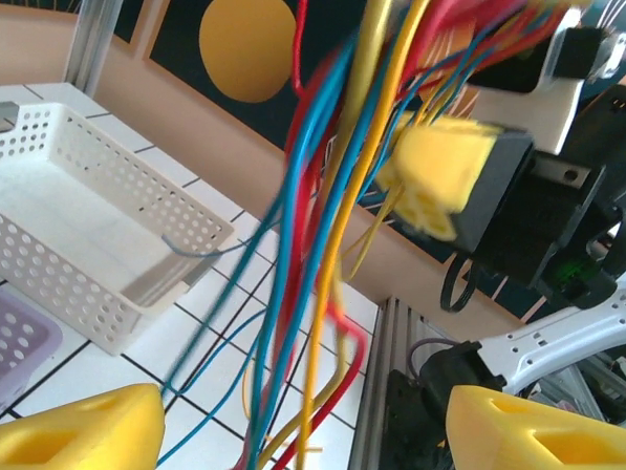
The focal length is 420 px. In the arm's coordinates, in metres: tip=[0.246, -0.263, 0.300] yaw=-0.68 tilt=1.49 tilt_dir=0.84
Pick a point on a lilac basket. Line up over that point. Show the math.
Lilac basket: at (11, 338)
Where the gripper would land: below the image
Gap right in the image ≈ -0.119 m
Gap up in the image ≈ 0.168 m
Image right, in the arm's axes = (cos(yaw), sin(yaw)) = (cos(-0.68), sin(-0.68)) = (0.778, -0.629)
Image up, in the arm's axes = (-sin(yaw), cos(yaw)) = (0.629, 0.778)
Move = gap right × image right + gap up × image up = -0.119 × (0.778, -0.629) + 0.168 × (0.629, 0.778) = (0.013, 0.206) m
Goal = tip + move = (0.246, -0.263) + (0.013, 0.206) = (0.259, -0.057) m
Length of the move = √(0.013² + 0.206²) = 0.206 m
Lined up to begin with (within 0.02 m)? 0.206 ≥ 0.02, so no
